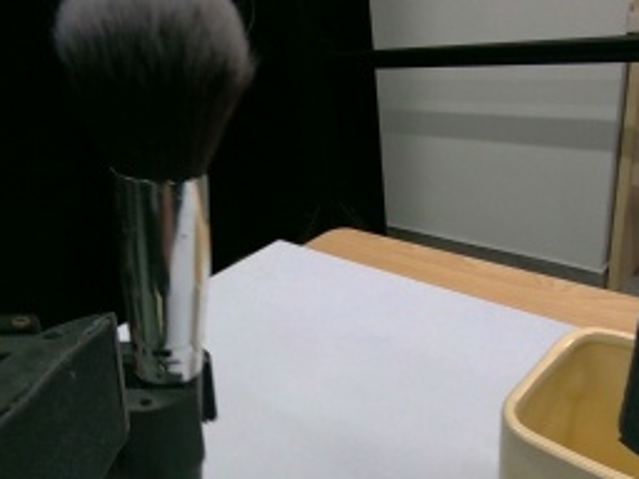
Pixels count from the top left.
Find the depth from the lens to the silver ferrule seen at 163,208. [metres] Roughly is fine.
0.11

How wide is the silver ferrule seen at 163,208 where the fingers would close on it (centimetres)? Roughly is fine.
2

